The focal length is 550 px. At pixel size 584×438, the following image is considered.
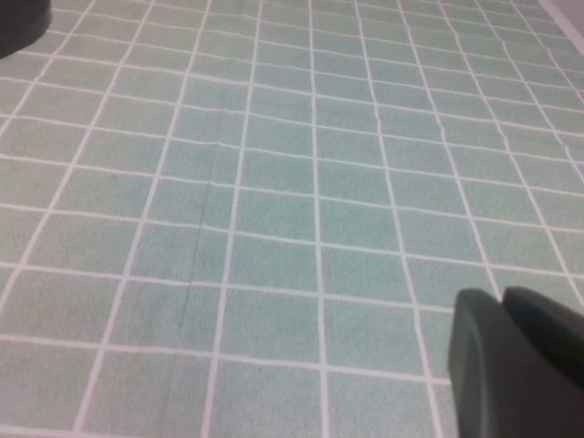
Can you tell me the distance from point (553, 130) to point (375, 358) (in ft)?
0.934

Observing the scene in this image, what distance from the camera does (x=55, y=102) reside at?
0.370m

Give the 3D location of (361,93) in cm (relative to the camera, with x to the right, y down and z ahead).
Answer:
(5.7, -10.9, 44.2)

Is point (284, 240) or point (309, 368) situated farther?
point (284, 240)

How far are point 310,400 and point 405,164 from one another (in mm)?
196

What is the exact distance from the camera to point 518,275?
321mm

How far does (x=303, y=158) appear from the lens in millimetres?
370

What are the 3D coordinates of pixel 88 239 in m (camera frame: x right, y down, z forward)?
(-0.105, 0.005, 0.289)

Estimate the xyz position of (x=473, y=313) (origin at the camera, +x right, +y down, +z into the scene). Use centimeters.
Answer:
(3.4, 1.5, 10.3)

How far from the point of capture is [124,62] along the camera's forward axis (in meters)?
0.418

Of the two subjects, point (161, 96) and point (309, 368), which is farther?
point (161, 96)

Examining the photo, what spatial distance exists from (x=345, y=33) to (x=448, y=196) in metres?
0.225

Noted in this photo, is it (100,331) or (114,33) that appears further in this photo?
(114,33)

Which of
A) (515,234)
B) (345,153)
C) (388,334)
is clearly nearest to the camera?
(388,334)

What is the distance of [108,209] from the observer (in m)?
0.307

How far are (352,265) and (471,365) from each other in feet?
0.720

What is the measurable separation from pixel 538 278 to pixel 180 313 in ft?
0.671

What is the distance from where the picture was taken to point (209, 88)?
16.23 inches

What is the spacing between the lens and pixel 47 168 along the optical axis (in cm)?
32.4

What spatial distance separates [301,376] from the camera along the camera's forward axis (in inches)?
9.91

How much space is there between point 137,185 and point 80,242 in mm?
53

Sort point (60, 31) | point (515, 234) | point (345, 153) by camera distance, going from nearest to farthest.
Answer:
point (515, 234) < point (345, 153) < point (60, 31)

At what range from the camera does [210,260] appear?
29.2 centimetres
